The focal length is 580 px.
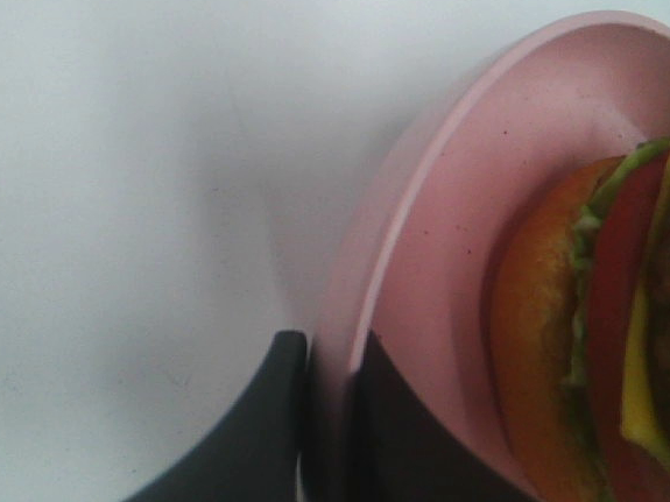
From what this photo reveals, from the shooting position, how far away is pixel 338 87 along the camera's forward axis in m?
0.210

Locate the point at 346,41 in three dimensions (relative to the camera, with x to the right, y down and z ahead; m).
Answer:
(0.004, -0.077, 0.212)

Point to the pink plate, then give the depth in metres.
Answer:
(438, 197), 0.151 metres

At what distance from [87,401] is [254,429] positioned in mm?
112

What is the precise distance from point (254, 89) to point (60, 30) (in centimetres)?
6.1

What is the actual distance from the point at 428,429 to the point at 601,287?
0.262ft

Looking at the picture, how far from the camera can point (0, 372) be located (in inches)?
6.41

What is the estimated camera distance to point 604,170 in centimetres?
16.4

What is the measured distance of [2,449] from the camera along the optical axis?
16.2 centimetres

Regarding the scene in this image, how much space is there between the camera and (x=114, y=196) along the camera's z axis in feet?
0.580

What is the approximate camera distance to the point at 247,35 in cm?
19.7

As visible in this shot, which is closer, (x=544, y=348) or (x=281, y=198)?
(x=544, y=348)

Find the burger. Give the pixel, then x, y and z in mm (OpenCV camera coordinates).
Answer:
[601, 348], at (62, 23, 139)

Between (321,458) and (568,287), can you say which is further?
(568,287)

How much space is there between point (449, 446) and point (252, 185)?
0.132m

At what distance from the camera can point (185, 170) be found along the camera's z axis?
186 millimetres

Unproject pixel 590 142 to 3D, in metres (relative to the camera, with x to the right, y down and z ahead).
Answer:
(0.077, -0.033, 0.177)

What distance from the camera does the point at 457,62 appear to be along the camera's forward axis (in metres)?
0.233
